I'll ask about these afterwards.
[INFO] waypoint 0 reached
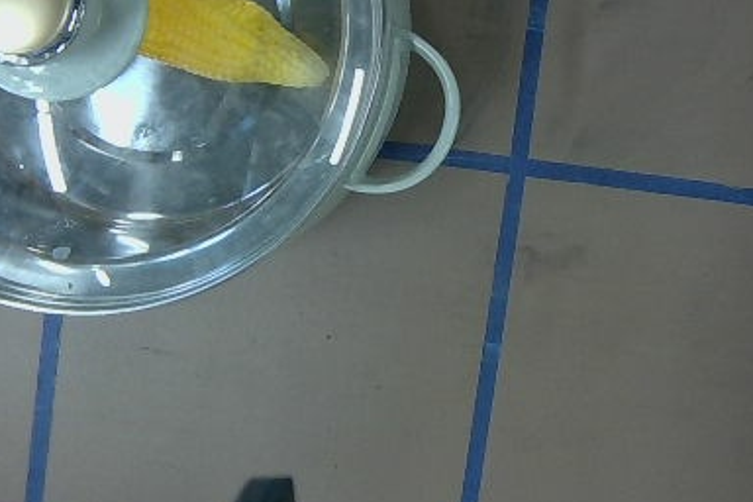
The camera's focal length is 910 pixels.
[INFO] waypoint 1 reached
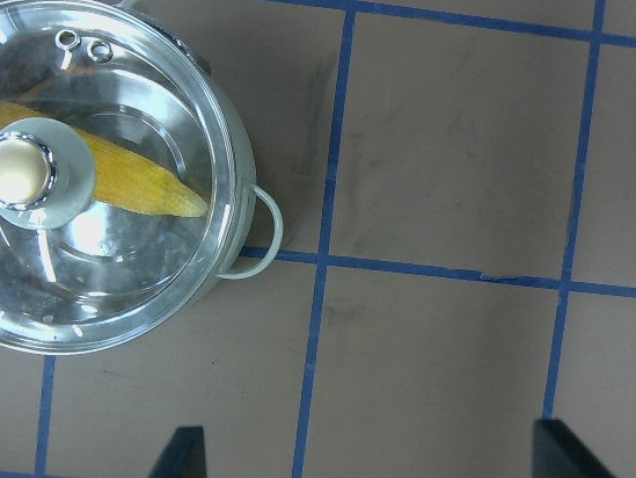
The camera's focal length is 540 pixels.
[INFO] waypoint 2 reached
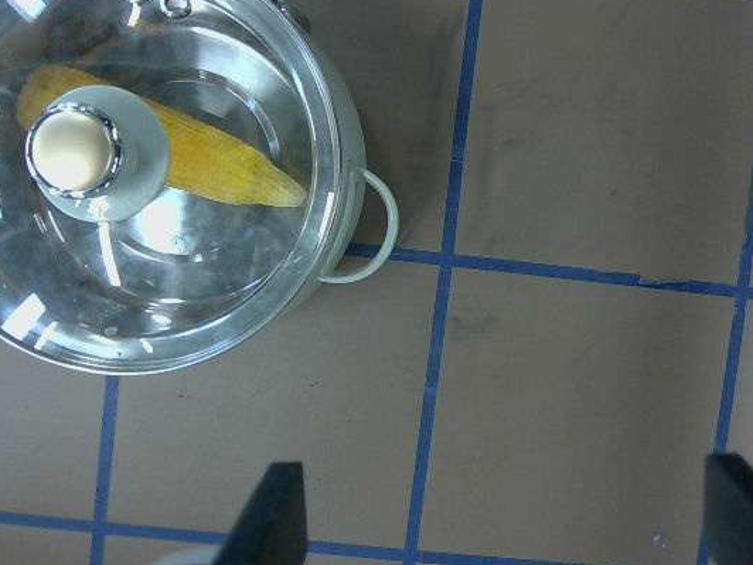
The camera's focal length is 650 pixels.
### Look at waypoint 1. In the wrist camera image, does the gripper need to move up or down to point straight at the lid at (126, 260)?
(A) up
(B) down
A

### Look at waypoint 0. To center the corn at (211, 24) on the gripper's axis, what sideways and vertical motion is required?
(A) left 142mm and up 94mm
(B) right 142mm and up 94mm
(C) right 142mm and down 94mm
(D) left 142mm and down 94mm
A

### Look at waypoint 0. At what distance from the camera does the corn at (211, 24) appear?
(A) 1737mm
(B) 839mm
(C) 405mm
C

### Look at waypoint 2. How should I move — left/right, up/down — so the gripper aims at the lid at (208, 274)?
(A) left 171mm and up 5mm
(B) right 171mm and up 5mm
A

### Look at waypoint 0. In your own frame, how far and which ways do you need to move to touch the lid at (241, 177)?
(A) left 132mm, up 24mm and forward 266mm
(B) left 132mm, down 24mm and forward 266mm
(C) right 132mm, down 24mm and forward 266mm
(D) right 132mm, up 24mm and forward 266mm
A

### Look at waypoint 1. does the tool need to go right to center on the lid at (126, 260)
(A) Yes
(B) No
B

